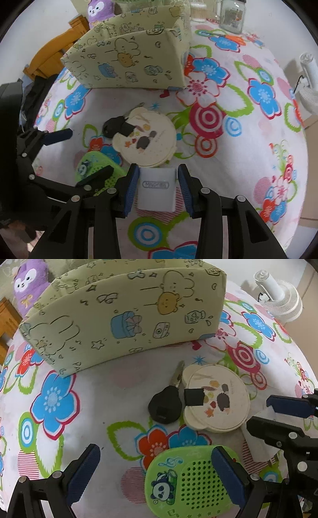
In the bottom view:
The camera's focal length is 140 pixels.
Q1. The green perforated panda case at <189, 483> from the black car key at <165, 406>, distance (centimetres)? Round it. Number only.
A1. 8

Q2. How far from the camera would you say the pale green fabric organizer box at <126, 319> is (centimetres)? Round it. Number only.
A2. 11

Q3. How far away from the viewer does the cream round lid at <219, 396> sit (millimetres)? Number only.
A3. 130

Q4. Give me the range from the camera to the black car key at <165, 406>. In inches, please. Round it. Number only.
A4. 5

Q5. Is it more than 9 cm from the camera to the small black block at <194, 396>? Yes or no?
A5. yes

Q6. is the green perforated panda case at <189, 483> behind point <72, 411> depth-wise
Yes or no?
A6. no

